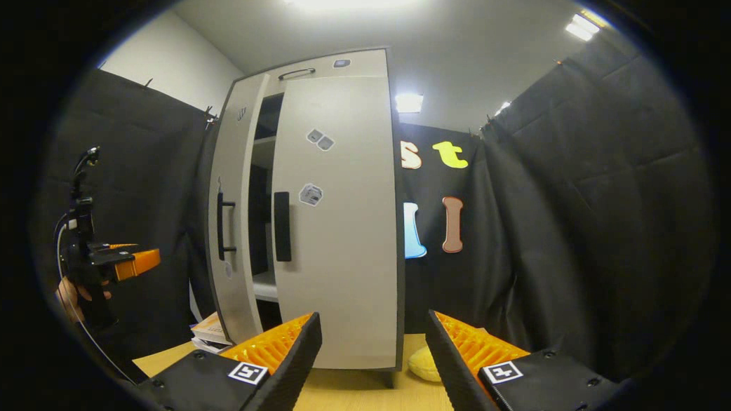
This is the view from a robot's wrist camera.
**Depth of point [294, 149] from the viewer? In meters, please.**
0.424

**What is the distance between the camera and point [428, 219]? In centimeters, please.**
104.7

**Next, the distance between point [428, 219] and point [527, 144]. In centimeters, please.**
69.4

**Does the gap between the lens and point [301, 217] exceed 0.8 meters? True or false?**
false

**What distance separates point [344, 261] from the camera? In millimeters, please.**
400

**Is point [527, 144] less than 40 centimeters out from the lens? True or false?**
false

